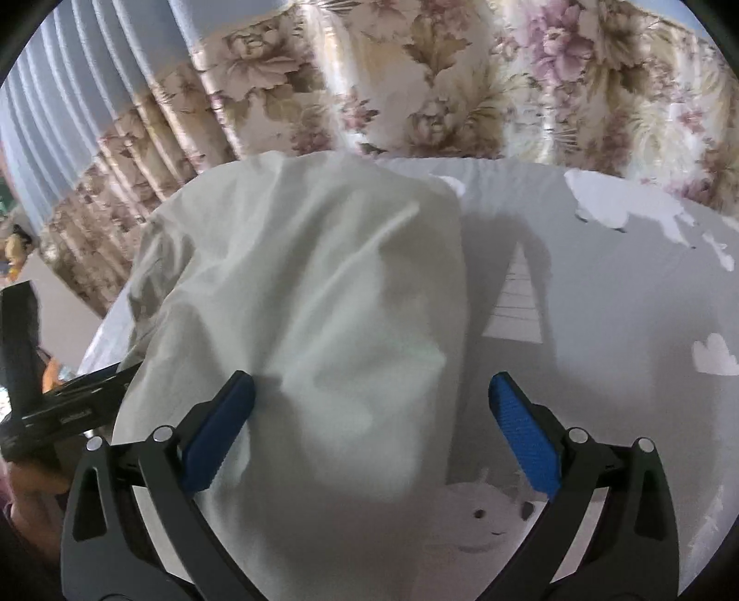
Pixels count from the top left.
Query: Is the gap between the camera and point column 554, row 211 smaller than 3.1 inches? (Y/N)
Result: N
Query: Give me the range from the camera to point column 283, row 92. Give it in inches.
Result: About 13.8 inches.
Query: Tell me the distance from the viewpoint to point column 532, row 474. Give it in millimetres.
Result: It's roughly 64 millimetres from the lens.
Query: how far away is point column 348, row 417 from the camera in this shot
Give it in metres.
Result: Its depth is about 0.098 metres.
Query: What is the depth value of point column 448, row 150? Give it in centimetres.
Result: 36.2 centimetres.
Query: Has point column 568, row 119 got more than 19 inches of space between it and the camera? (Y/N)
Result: N
